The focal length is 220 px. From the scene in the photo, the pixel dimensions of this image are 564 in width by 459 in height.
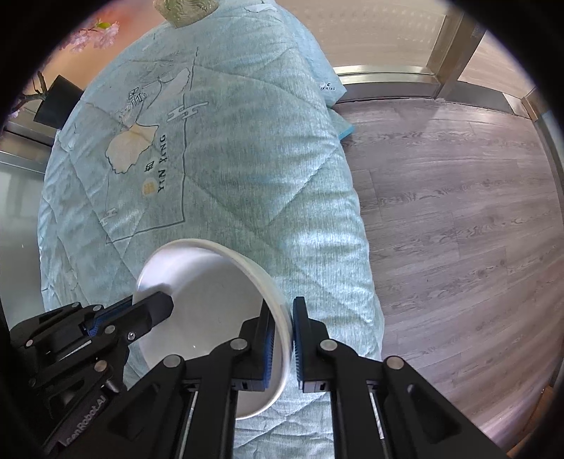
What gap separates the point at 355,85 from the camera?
528 millimetres

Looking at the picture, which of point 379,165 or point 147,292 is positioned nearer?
point 147,292

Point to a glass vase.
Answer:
[183, 11]

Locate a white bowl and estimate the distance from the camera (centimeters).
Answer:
(211, 317), 11.4 centimeters

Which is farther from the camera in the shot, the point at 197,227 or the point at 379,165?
the point at 379,165

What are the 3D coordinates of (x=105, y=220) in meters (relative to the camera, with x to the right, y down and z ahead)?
(-0.201, -0.025, 0.183)

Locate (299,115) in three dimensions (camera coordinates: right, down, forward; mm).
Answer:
(12, -96, 144)

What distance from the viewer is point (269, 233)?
141 millimetres

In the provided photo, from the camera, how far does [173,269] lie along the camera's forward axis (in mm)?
105

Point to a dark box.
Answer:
(56,102)

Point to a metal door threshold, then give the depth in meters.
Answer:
[387,79], 0.501 meters

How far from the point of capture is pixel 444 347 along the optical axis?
503 millimetres

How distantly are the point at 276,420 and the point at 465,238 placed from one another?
72.4cm

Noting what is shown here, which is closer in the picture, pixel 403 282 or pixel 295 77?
pixel 295 77

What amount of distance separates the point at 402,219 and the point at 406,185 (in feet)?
0.347

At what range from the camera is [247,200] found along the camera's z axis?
0.146 metres

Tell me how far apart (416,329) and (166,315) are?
2.222 feet

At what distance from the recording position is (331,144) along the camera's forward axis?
0.138 m

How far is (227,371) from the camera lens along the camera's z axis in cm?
5.7

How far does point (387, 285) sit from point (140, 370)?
60.0 centimetres

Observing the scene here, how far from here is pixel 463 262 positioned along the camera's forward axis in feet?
1.679
